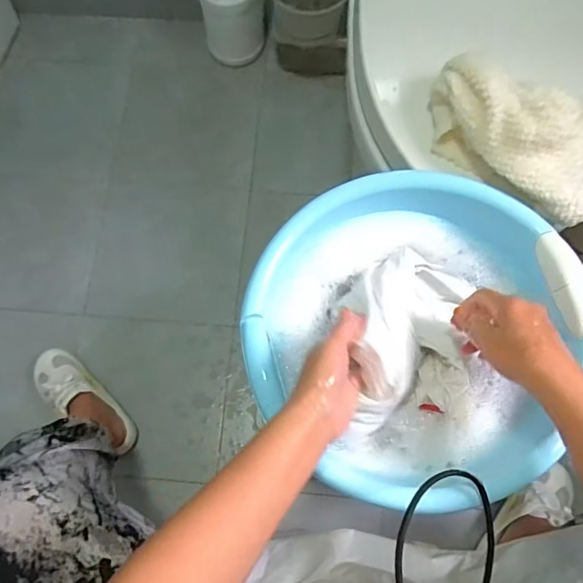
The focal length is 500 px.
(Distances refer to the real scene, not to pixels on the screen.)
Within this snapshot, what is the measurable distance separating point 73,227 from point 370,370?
0.81 metres

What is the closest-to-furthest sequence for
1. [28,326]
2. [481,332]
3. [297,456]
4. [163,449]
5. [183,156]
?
[297,456]
[481,332]
[163,449]
[28,326]
[183,156]

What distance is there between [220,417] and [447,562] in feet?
1.64

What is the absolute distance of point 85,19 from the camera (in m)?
1.25

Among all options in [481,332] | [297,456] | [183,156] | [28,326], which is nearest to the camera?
[297,456]

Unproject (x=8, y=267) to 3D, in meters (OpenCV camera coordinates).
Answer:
(-0.589, -0.045, 1.055)

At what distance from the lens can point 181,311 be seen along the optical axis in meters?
1.01

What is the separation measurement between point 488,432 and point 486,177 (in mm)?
277

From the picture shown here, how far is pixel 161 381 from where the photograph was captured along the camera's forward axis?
0.97 meters

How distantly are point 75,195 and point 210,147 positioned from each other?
0.30 meters

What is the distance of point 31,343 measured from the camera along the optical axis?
39.06 inches

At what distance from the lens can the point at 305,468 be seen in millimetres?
377

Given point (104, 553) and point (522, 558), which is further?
point (522, 558)

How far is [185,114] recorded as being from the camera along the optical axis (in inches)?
45.31

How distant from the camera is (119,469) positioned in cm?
95.3

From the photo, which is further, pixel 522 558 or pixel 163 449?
pixel 163 449

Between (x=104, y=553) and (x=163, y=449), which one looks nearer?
(x=104, y=553)

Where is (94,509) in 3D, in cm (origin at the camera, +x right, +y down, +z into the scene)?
(-20.6, 22.9, 49.7)

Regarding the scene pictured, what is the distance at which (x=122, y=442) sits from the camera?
86.0 cm

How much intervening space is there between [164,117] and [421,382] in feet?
2.86

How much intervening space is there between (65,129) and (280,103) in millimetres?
468

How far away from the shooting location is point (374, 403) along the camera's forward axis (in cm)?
49.1

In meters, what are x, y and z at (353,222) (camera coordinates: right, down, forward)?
(0.069, -0.073, 0.566)
